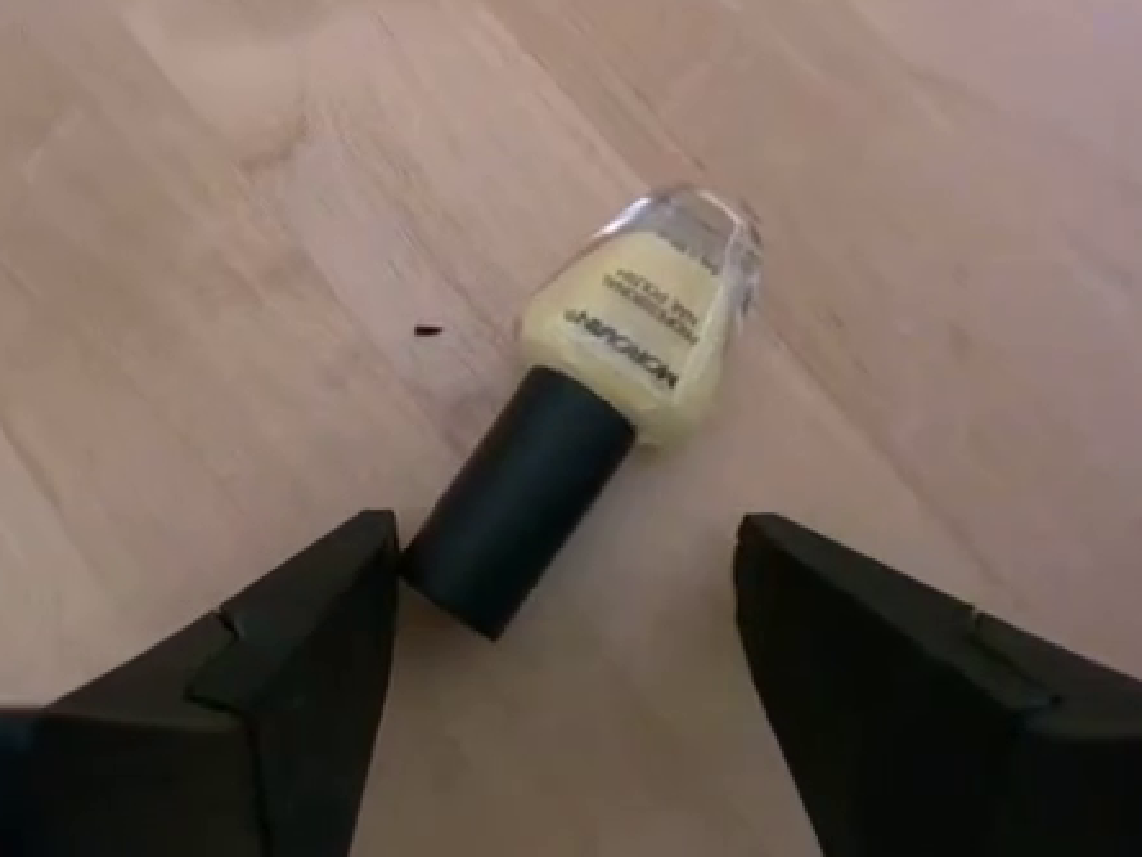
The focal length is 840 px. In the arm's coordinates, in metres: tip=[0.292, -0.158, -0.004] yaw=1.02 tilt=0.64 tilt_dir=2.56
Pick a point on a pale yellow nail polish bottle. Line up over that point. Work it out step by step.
Pale yellow nail polish bottle: pixel (610, 369)
Going straight down, the gripper lands at: (561, 540)
Offset right in the image: about 0.004 m
Offset up in the image: about 0.018 m
Image right, in the arm's axes = (cos(yaw), sin(yaw)) = (cos(1.02), sin(1.02)) = (0.523, 0.852)
Image up, in the arm's axes = (-sin(yaw), cos(yaw)) = (-0.852, 0.523)
Move = offset right * image right + offset up * image up = 0.004 * (0.523, 0.852) + 0.018 * (-0.852, 0.523) = (-0.013, 0.013) m
Goal = tip + move = (0.292, -0.158) + (-0.013, 0.013) = (0.279, -0.145) m
Length of the move = sqrt((-0.013)^2 + 0.013^2) = 0.018 m
Lined up before moving (within 0.02 m)? 0.018 < 0.02, so yes
